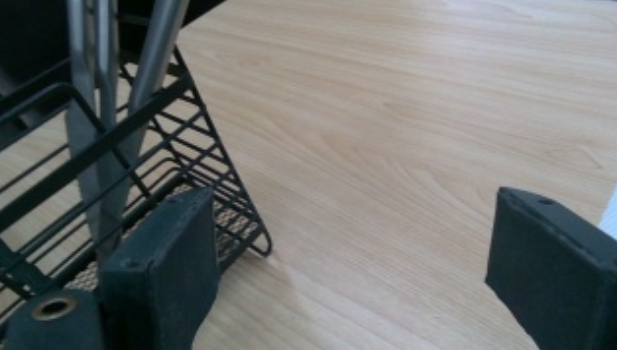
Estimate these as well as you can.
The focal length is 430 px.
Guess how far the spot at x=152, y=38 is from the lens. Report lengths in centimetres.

14.9 centimetres.

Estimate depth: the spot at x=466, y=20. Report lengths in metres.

0.413 metres.

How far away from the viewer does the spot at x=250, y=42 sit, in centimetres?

48.0 centimetres.

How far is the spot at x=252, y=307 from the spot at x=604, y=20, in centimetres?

37.5 centimetres.

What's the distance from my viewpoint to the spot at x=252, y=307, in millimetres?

239 millimetres.

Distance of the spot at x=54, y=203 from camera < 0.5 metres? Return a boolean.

True

